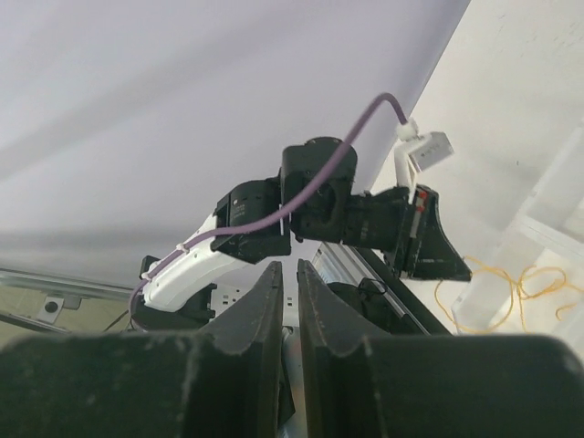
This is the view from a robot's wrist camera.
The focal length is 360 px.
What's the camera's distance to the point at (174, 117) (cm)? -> around 69.7 centimeters
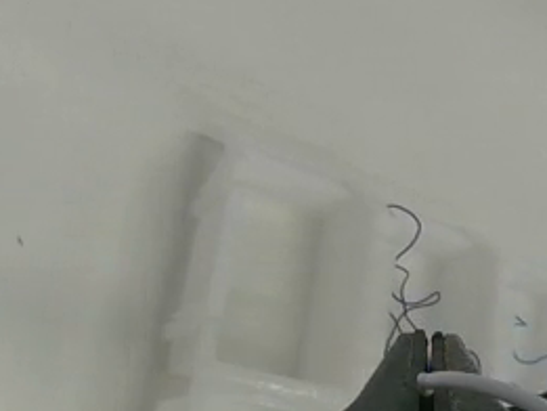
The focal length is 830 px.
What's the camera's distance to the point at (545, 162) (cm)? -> around 79.9 centimeters
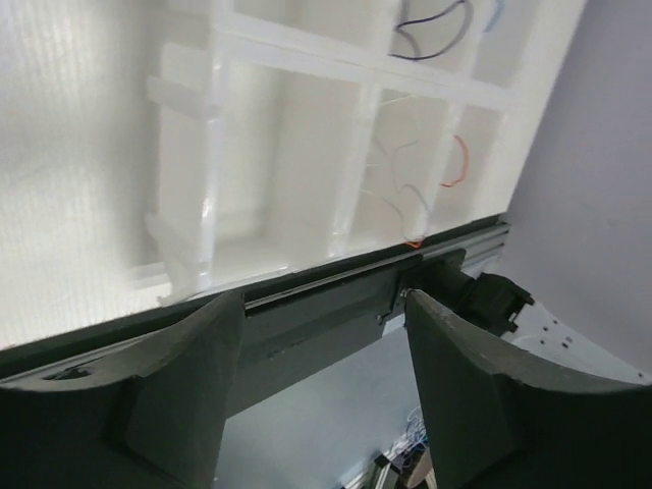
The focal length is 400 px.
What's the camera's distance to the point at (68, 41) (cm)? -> around 20.9 centimeters
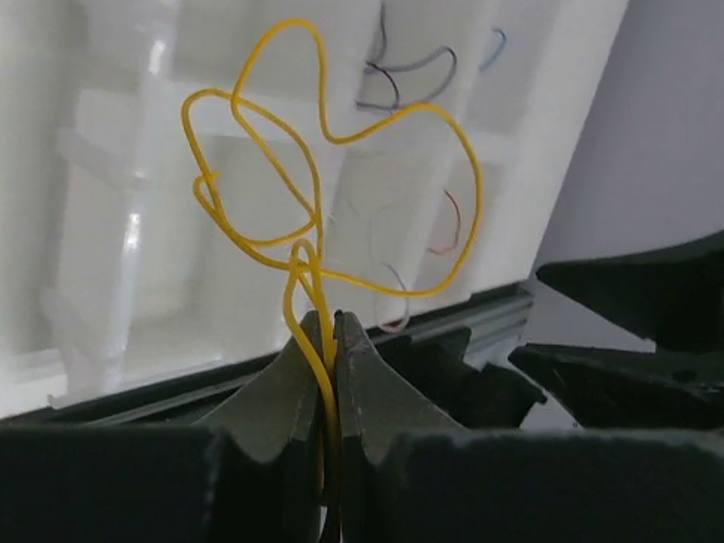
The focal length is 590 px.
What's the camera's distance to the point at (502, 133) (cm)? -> around 50.3 centimeters
